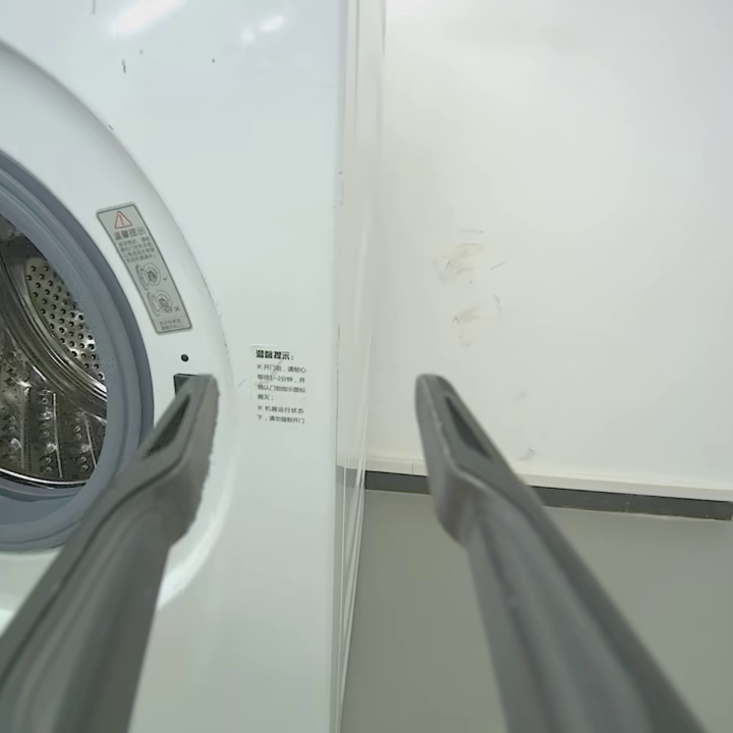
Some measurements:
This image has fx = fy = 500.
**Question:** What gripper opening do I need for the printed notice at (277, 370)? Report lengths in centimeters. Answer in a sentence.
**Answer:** I'd estimate 3.3 centimetres.

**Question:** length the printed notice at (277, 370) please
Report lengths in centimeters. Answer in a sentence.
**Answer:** I make the printed notice at (277, 370) about 4.7 centimetres.

